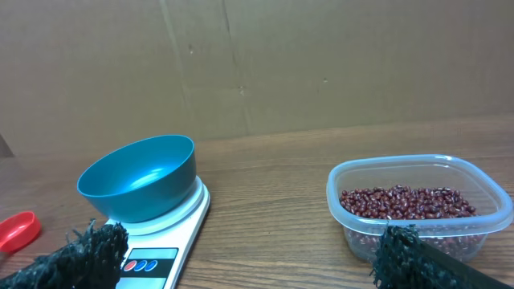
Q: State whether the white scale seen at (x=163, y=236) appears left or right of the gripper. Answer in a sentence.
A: Compared with the jaws, the white scale seen at (x=163, y=236) is off to the left.
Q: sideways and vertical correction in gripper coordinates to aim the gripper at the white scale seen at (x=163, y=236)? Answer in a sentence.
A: The sideways and vertical offset from the gripper's axis to the white scale seen at (x=163, y=236) is 12.2cm to the left and 18.4cm down.
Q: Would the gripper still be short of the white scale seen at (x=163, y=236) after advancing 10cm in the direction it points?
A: Yes.
